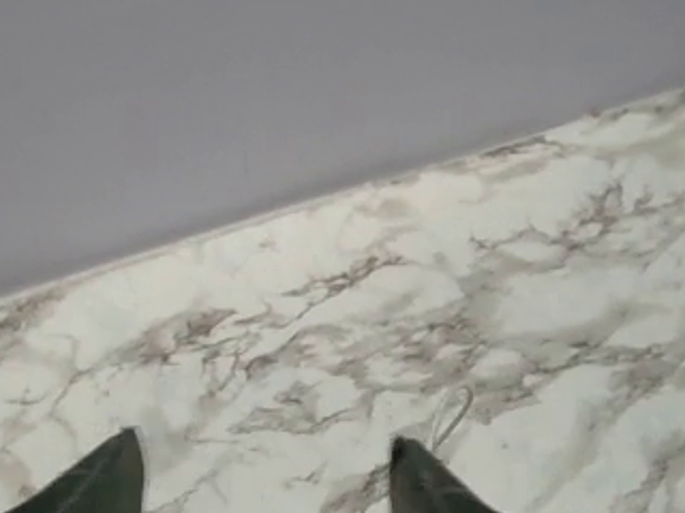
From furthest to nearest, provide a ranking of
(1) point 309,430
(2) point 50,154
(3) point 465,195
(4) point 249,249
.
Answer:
(3) point 465,195, (4) point 249,249, (1) point 309,430, (2) point 50,154

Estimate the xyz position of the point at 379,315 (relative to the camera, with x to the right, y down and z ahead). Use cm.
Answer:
(2.9, 4.7, 66.1)

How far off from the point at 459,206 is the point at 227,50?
0.26 m

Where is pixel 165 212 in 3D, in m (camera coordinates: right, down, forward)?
(-0.140, -0.034, 0.662)

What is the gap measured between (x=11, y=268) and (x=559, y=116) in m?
0.49

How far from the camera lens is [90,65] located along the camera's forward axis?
52.2 cm

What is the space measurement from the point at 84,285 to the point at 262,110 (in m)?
0.20

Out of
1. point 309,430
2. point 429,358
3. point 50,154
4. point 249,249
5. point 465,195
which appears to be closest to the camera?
point 50,154

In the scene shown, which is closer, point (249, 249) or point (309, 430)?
point (309, 430)

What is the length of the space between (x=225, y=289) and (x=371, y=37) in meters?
0.22

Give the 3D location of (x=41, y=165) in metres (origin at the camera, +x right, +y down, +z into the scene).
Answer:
(-0.204, -0.061, 0.568)

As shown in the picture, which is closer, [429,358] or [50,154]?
[50,154]

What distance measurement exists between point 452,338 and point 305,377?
0.393 ft

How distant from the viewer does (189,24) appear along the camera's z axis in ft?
1.74

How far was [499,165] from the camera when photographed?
2.477 feet

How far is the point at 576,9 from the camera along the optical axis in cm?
67.7

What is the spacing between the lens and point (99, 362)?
2.040 ft

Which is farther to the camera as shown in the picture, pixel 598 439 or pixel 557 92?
pixel 557 92

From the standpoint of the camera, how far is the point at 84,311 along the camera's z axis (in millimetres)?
645

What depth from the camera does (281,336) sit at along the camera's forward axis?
25.38 inches

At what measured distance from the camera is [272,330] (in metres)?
0.65

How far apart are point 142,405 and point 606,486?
34.2 cm

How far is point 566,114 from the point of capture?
78.6cm
